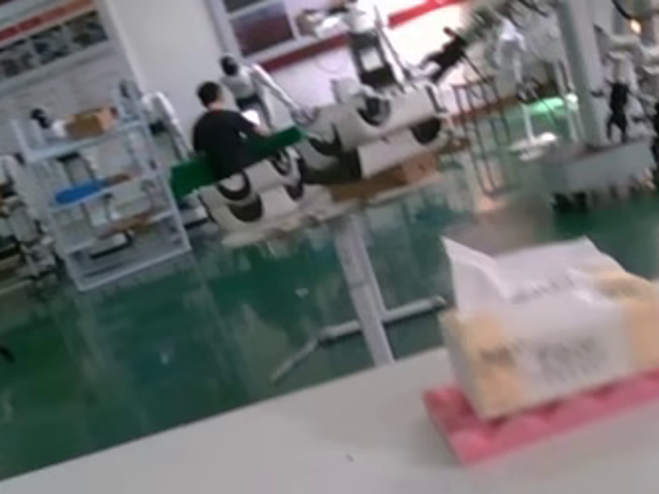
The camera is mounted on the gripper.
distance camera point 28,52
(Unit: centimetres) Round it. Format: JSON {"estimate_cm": 632}
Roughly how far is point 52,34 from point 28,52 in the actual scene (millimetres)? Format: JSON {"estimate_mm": 240}
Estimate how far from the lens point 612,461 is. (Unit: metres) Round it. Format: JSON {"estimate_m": 0.54}
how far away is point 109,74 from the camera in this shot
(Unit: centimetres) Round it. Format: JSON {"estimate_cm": 637}
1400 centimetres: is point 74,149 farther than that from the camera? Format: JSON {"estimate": false}
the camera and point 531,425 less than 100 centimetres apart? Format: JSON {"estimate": true}
